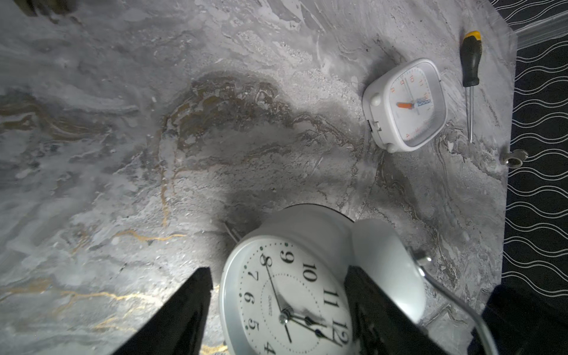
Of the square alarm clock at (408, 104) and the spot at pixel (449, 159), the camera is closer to the square alarm clock at (408, 104).
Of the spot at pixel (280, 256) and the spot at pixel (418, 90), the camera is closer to the spot at pixel (280, 256).
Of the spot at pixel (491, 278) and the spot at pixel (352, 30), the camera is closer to the spot at pixel (352, 30).
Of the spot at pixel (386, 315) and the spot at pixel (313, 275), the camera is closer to the spot at pixel (386, 315).
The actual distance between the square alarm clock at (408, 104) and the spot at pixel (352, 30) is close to 11.0 cm.
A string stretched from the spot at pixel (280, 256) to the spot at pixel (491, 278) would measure 63.7 cm.
